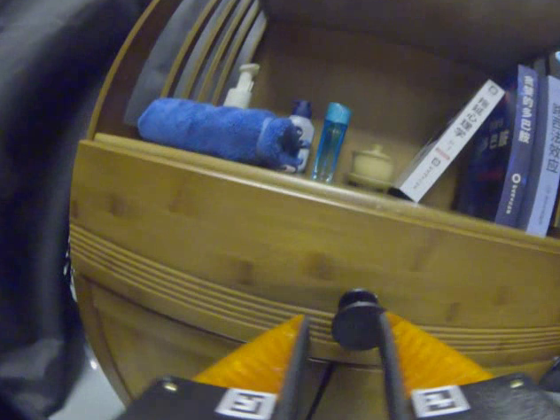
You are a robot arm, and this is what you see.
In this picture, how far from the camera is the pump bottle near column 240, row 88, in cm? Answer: 45.9 centimeters
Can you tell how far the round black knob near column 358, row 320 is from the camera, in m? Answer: 0.143 meters
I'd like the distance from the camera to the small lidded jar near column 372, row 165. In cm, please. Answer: 44.6 centimeters
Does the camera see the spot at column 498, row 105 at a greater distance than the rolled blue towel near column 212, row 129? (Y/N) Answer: Y
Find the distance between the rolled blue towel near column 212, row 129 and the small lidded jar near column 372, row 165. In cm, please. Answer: 28.1 centimeters
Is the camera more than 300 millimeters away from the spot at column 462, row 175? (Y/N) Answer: Y
